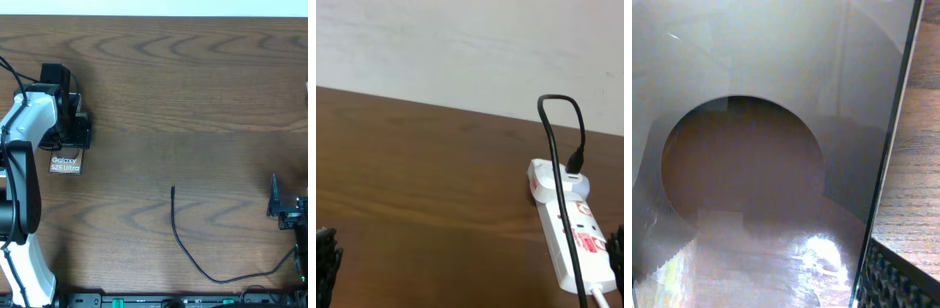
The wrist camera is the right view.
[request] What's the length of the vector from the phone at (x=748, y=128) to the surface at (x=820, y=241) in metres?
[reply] Around 0.045 m.
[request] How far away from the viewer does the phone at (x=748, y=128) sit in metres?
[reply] About 0.077 m from the camera.
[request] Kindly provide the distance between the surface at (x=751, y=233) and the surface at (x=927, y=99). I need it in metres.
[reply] ~0.065 m
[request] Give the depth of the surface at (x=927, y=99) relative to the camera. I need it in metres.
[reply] The camera is 0.083 m from the surface at (x=927, y=99).
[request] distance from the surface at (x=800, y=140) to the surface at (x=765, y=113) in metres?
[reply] That's roughly 0.013 m.
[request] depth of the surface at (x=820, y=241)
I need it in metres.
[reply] It's roughly 0.093 m from the lens.
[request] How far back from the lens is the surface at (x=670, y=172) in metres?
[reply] I'd say 0.079 m.
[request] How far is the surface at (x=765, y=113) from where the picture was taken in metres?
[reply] Maybe 0.075 m.
